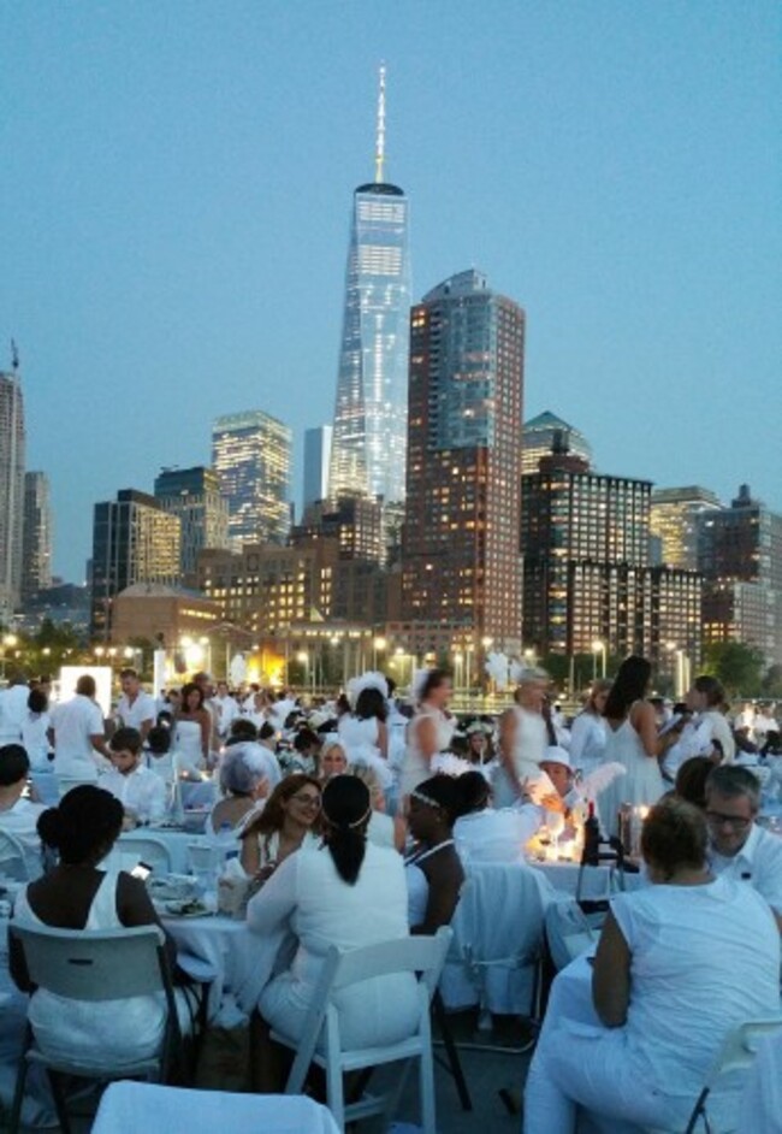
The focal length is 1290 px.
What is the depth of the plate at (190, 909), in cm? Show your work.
Edges: (166, 906), (215, 908)
Actual span ≈ 20.7 cm
Span in pixels = √((215 - 166)² + (908 - 906)²) = 49 px
Depth = focal length × actual span / span in pixels = 1290 × 20.7 / 49 = 545.0 cm
